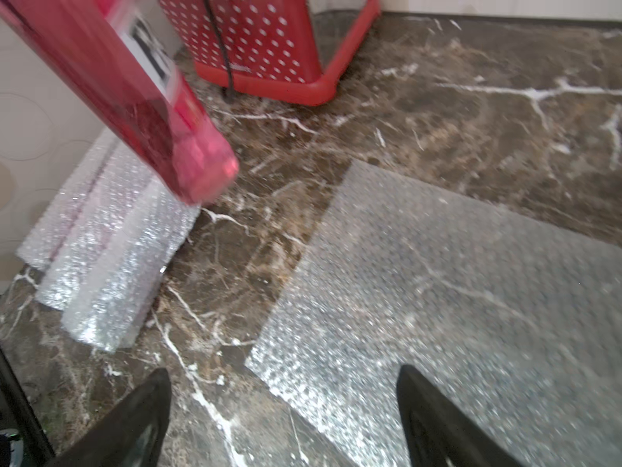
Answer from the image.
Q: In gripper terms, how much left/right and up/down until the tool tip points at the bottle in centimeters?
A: left: 9.0cm and up: 10.8cm
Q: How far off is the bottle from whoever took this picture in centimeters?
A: 12.2cm
